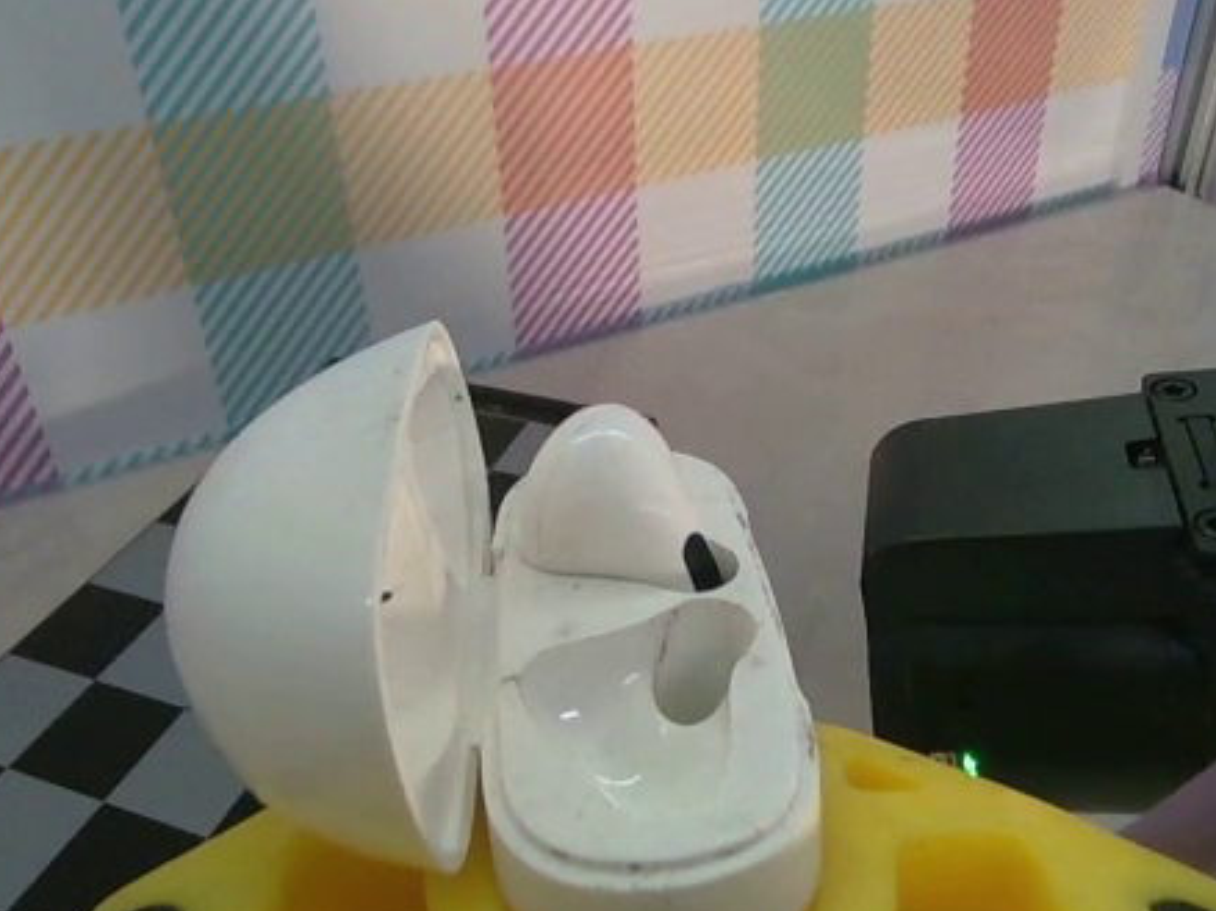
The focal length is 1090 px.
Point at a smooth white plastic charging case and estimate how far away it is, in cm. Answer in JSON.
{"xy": [389, 665], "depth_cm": 6.0}
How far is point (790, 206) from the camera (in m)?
0.738
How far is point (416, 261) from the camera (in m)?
0.622
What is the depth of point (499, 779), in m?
0.063
